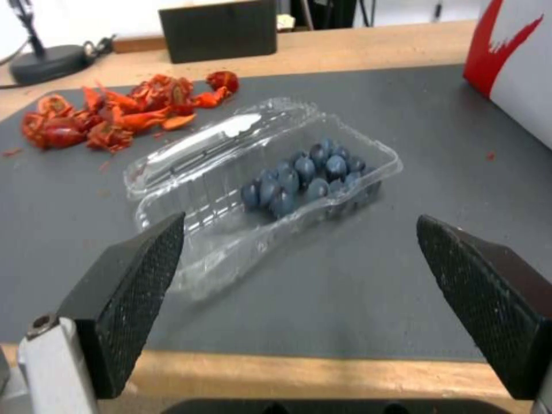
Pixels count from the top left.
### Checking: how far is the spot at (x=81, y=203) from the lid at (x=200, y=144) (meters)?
~0.126 m

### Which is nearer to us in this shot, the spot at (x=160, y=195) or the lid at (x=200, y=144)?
The spot at (x=160, y=195)

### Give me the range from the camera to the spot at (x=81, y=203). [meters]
~0.275 m

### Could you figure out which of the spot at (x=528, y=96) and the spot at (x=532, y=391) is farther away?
The spot at (x=528, y=96)

